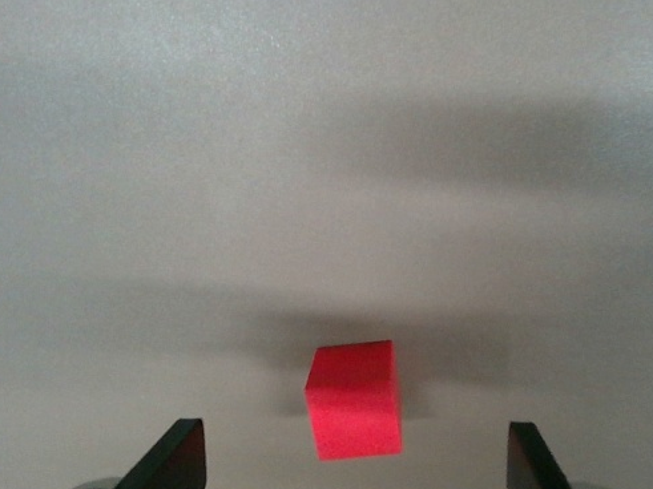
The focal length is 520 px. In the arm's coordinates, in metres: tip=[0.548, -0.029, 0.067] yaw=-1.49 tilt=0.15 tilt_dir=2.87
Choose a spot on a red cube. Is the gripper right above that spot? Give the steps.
Red cube: at (351, 386)
Where the gripper would land: (365, 412)
Error right in the picture ≈ -0.005 m
Error up in the picture ≈ 0.009 m
Picture right, in the arm's axes = (cos(yaw), sin(yaw)) = (cos(-1.49), sin(-1.49)) = (0.081, -0.997)
Picture up, in the arm's axes = (-sin(yaw), cos(yaw)) = (0.997, 0.081)
Move = error right * picture right + error up * picture up = -0.005 * (0.081, -0.997) + 0.009 * (0.997, 0.081) = (0.009, 0.006) m
Goal = tip + move = (0.548, -0.029) + (0.009, 0.006) = (0.557, -0.023) m
Length of the move = sqrt(0.009^2 + 0.006^2) = 0.011 m
Lined up (within 0.02 m)? 0.011 < 0.02, so yes
